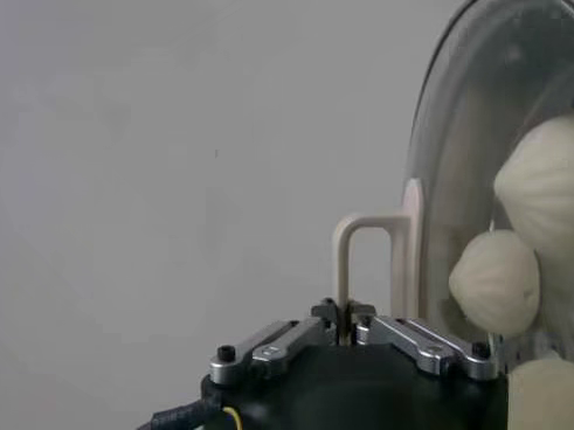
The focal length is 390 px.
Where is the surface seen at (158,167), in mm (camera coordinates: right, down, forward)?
(-181, -67, 565)

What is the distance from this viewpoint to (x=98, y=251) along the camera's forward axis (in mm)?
579

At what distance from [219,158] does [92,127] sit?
0.620ft

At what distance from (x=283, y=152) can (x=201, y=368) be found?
13.03 inches

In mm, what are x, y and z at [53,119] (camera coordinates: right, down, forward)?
(-335, -137, 583)

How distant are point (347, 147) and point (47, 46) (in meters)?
0.456

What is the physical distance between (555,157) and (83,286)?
60.3cm

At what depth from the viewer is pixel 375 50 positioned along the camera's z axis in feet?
1.744

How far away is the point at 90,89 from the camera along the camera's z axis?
57.6 centimetres

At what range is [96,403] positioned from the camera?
58.1cm

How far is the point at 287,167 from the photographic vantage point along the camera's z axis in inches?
21.52

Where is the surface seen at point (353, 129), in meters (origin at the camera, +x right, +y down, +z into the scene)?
(0.095, -0.121, 0.537)

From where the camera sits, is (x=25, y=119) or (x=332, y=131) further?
(x=25, y=119)

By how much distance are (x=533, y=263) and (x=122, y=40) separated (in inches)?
23.14

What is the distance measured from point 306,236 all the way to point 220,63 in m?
0.273

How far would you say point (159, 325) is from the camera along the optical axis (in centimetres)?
56.8

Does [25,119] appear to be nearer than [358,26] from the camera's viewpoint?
No

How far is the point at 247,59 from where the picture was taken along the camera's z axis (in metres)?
0.549

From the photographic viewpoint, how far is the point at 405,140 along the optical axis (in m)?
0.528

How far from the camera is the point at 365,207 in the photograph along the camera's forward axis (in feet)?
1.764
